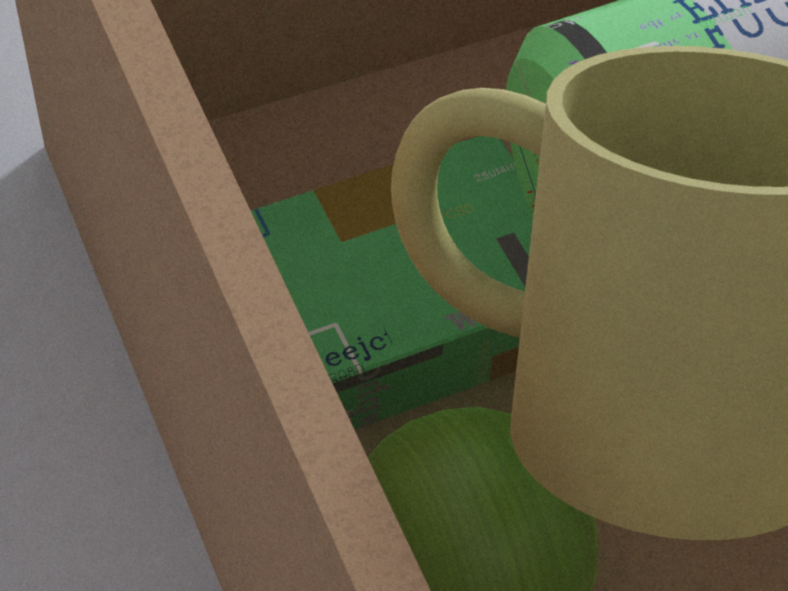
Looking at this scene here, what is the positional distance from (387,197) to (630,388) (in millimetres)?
195

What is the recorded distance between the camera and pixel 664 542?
497mm

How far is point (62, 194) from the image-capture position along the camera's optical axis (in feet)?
1.862

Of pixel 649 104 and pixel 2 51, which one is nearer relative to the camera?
pixel 649 104

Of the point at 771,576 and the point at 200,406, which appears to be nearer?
the point at 200,406

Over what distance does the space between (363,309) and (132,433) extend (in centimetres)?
7.6

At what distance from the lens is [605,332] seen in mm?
342

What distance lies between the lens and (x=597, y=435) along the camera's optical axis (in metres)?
0.353

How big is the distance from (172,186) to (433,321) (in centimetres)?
16.0

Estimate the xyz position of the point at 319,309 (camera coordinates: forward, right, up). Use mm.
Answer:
(503, -21, -4)

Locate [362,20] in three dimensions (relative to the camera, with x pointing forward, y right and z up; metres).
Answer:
(0.575, -0.010, 0.087)

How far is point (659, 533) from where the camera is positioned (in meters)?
0.357

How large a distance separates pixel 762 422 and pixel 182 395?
154 mm

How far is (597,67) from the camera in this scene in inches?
14.46

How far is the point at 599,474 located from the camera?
356 mm

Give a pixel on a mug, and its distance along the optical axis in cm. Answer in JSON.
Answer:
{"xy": [636, 282], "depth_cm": 33.3}

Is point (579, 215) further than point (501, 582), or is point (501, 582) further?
point (501, 582)

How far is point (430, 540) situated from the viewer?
0.427 metres
